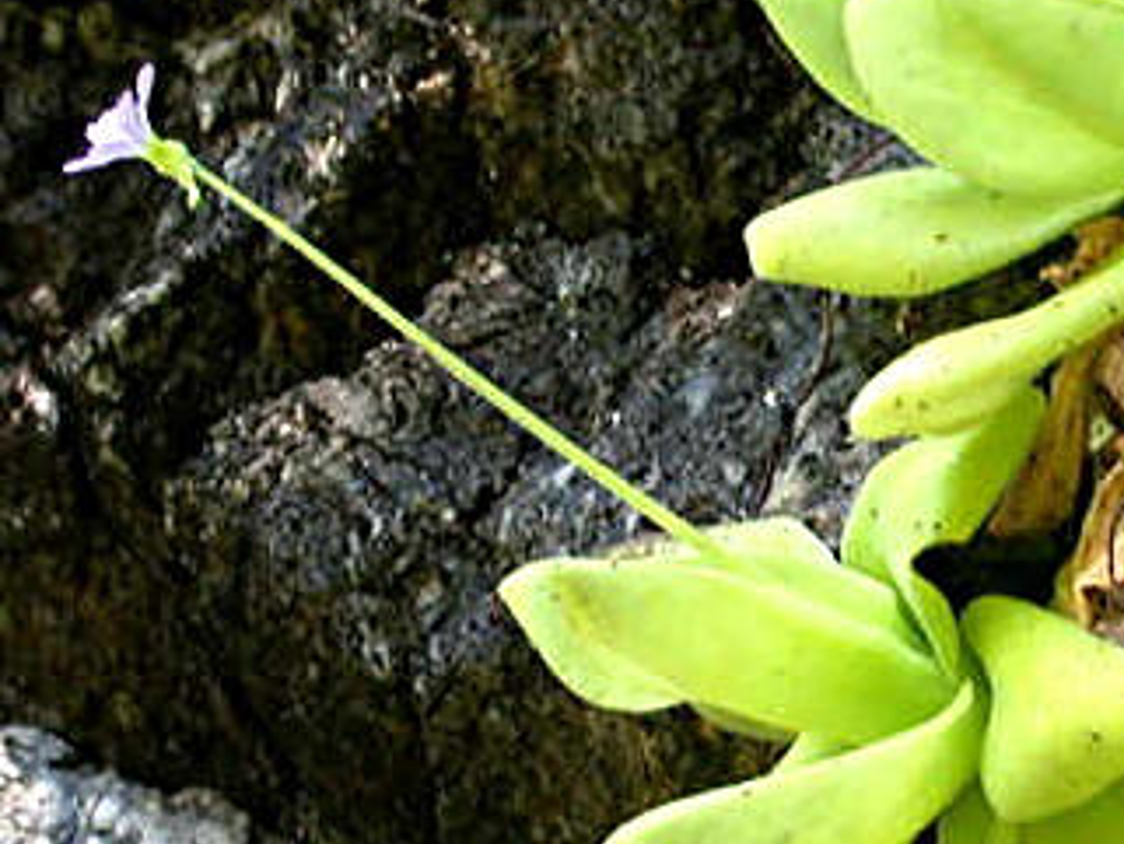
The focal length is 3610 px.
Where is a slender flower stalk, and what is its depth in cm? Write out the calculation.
Pixel: (190, 176)
Opposite edges: (106, 113), (737, 562)
Apparent span = sqrt((737 - 106)^2 + (562 - 113)^2) = 774 px
True span ≈ 12.4 cm
Distance from the camera = focal length * true span / apparent span = 3610 * 12.4 / 774 = 57.8 cm
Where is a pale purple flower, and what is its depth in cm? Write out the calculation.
Pixel: (138, 138)
Opposite edges: (99, 117), (197, 180)
Apparent span = sqrt((197 - 99)^2 + (180 - 117)^2) = 117 px
True span ≈ 1.9 cm
Distance from the camera = focal length * true span / apparent span = 3610 * 1.9 / 117 = 58.6 cm
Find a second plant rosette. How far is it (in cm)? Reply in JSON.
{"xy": [880, 786], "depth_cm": 56.5}
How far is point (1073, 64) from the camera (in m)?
0.571
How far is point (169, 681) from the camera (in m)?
0.759
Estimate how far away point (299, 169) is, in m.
0.742
